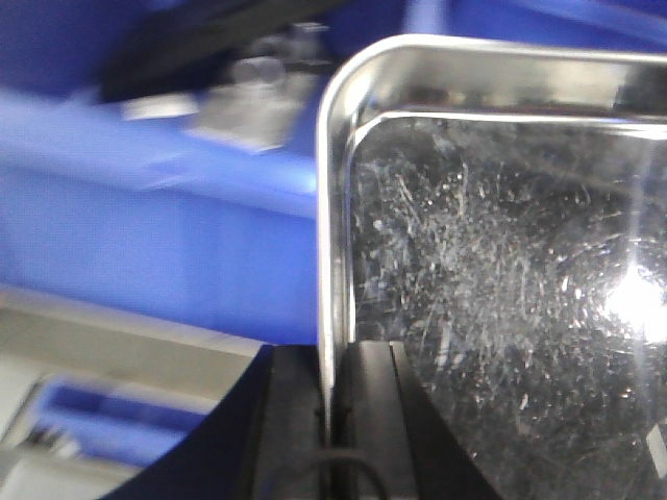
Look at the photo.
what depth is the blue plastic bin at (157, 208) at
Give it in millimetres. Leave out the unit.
262

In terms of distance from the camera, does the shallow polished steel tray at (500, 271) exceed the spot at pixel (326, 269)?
yes

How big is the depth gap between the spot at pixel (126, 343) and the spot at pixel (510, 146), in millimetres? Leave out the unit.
207

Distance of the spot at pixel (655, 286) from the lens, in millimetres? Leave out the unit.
157

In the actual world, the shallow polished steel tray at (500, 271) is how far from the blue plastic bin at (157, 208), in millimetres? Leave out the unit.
175

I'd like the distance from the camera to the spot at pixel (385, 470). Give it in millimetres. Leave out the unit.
71

